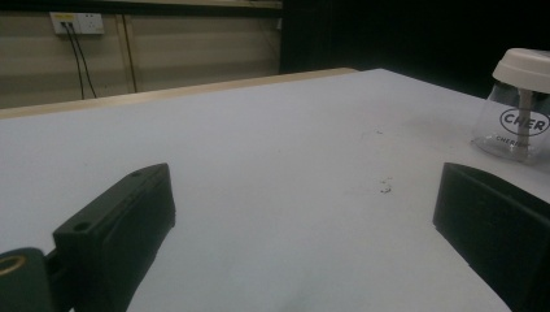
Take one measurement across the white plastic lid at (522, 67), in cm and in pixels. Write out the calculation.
True size ≈ 3.9 cm
Opposite edges: (520, 87), (525, 50)
Size in pixels = √((525 − 520)² + (87 − 50)²) = 37 px
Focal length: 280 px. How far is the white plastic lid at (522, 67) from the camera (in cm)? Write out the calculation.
Depth = focal length × true size ÷ size in pixels = 280 × 3.9 ÷ 37 = 29.5 cm
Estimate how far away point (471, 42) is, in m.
0.73
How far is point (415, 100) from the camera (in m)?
0.50
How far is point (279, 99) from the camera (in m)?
0.45
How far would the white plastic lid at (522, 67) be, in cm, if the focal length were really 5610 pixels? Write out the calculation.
Depth = focal length × true size ÷ size in pixels = 5610 × 3.9 ÷ 37 = 591.3 cm
